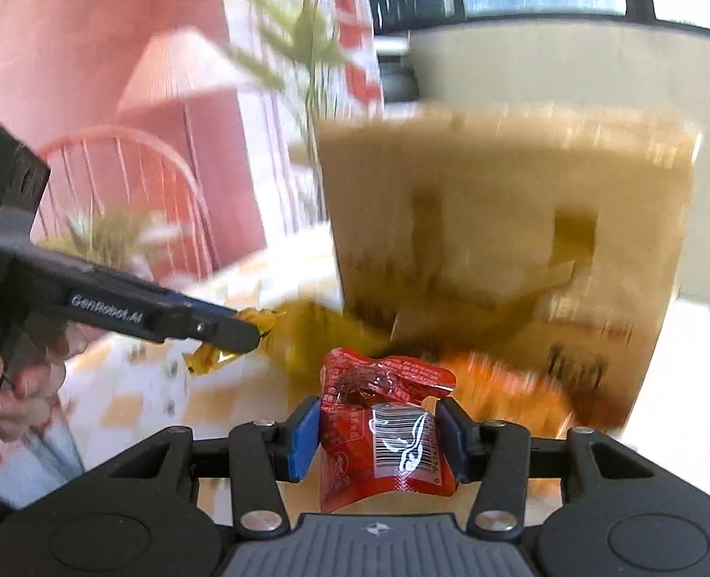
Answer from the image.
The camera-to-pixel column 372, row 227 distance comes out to thirty-four centimetres.
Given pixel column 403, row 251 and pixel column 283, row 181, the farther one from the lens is pixel column 283, row 181.
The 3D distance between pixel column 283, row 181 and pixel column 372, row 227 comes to forty-eight centimetres.
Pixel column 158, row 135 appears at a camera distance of fifty-five centimetres.
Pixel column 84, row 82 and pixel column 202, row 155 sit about twenty-five centimetres from each other.
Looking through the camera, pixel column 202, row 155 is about sixty-two centimetres away.
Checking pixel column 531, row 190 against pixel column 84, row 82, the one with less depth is pixel column 531, row 190.
